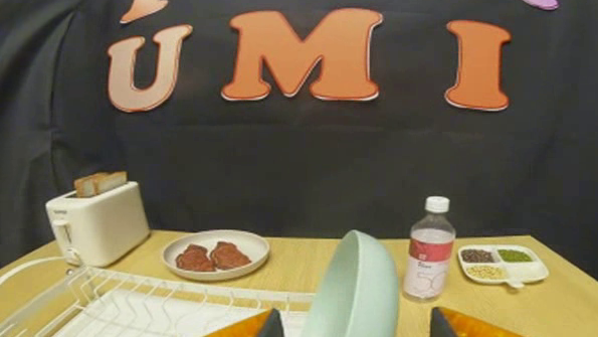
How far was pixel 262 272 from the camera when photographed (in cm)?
52.5

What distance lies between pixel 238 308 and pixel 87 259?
12.62 inches

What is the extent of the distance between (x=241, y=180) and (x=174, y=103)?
28.1cm

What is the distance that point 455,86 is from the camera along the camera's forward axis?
644 millimetres

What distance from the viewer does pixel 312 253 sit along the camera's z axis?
0.617 m

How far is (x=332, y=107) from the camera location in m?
0.701

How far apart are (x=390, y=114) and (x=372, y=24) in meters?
0.238

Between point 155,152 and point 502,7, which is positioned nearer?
point 502,7

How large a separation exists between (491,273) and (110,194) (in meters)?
0.697

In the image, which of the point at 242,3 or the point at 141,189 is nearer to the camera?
the point at 242,3

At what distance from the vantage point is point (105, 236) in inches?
20.17

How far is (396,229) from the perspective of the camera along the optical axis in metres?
0.721

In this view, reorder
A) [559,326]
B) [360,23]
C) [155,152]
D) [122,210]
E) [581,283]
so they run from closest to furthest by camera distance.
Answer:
[559,326]
[581,283]
[122,210]
[360,23]
[155,152]

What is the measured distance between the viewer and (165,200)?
0.811 m

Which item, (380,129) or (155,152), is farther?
(155,152)

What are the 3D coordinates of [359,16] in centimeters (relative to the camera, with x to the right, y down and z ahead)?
(12.0, -39.3, 65.5)

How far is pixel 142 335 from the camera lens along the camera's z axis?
31.6 centimetres

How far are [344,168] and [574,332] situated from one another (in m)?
0.576

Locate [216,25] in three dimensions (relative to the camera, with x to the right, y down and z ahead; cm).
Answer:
(-20.9, -39.8, 71.5)

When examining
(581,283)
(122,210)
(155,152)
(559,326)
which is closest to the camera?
(559,326)

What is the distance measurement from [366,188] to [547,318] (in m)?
0.483

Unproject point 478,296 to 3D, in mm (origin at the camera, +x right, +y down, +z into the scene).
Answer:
(271, 220, 410)

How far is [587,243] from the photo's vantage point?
0.614 m
